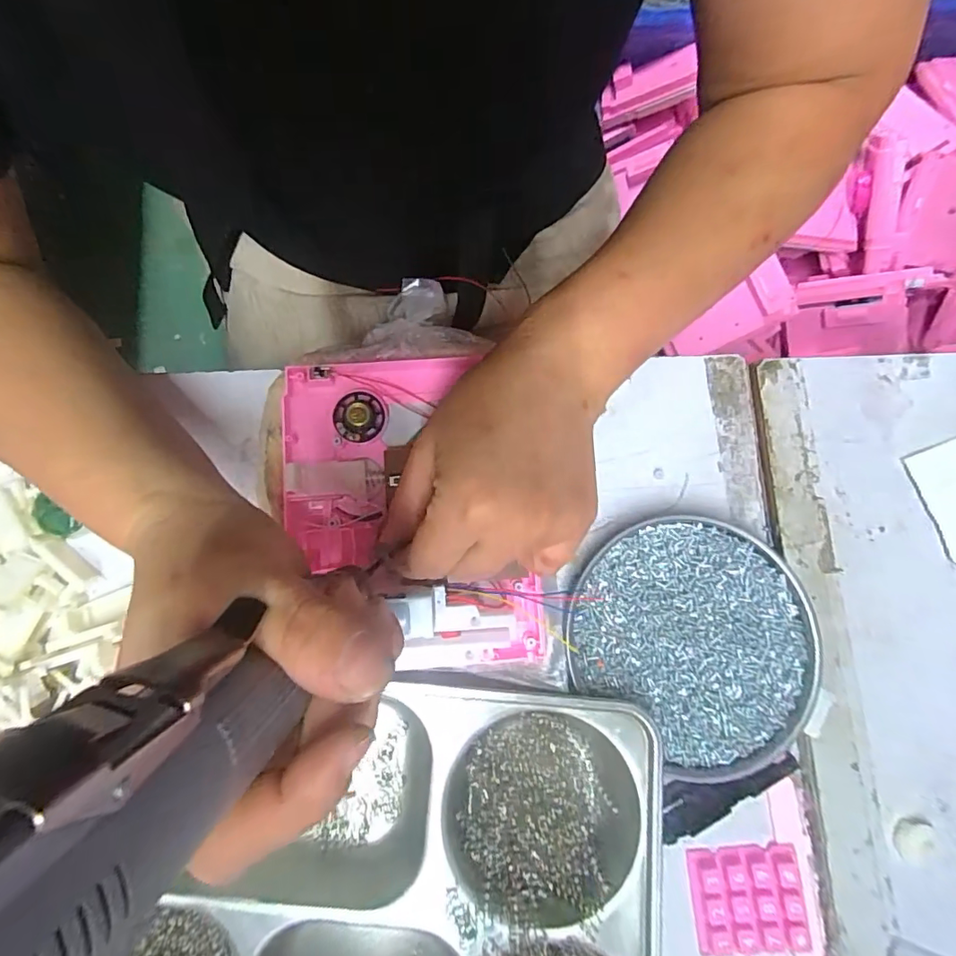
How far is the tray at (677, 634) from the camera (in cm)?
29.0
